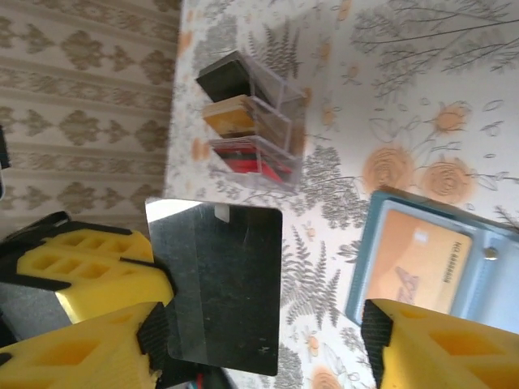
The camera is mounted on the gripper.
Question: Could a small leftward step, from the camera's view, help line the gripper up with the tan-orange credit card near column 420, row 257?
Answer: no

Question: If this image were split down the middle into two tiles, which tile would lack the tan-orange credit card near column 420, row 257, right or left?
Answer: left

